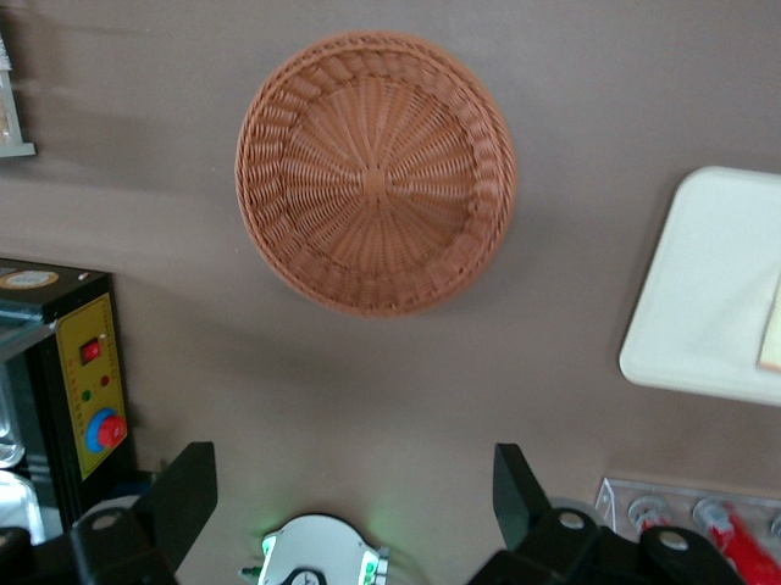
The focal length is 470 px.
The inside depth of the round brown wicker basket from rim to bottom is 0.045 m.
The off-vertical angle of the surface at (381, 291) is 39°.
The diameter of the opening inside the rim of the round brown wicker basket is 0.273 m.
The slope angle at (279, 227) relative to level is 58°.
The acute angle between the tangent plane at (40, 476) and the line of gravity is 82°.
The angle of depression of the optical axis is 69°.
